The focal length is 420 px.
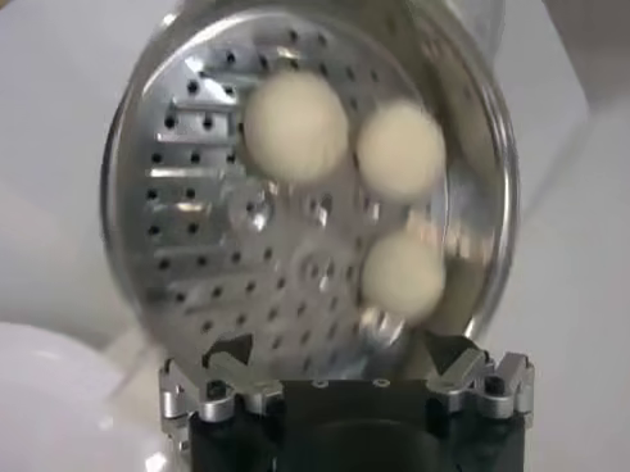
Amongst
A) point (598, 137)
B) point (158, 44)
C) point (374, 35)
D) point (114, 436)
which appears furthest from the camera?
point (598, 137)

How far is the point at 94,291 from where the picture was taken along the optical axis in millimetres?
390

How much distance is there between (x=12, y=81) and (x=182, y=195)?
20.8 cm

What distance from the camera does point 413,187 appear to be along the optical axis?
1.104 ft

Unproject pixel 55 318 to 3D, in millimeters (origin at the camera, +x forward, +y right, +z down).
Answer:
(376, -231, 74)

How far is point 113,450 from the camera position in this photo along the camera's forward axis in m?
0.39

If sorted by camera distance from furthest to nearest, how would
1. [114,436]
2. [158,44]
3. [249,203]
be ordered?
1. [114,436]
2. [249,203]
3. [158,44]

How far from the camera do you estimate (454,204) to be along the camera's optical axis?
37.8cm

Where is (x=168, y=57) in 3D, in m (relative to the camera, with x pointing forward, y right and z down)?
(0.267, -0.092, -0.112)

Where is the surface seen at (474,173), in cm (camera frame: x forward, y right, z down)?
(36.1, 13.6, -5.3)

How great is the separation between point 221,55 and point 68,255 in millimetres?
229

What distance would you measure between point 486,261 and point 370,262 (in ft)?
0.32

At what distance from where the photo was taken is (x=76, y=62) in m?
0.38

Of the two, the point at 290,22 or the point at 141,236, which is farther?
the point at 290,22

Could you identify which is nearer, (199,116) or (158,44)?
(158,44)

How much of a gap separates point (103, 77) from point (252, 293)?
248 mm

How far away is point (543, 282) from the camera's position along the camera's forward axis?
567 millimetres

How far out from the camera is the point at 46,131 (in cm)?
36.7

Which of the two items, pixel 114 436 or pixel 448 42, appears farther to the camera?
pixel 114 436

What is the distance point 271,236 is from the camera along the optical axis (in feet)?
1.03

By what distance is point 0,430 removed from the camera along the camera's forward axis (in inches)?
14.00

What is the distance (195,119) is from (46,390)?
0.28 meters

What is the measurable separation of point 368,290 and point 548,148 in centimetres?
51.1
